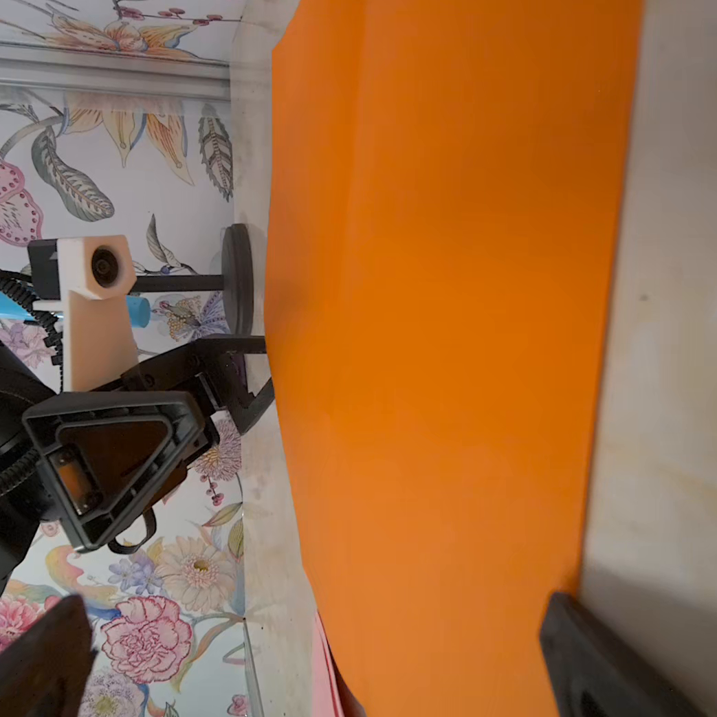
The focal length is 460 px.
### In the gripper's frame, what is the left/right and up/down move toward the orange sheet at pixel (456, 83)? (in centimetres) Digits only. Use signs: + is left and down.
[-3.3, -9.5]

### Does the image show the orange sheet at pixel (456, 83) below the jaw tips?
no

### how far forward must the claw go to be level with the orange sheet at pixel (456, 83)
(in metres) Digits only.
0.064

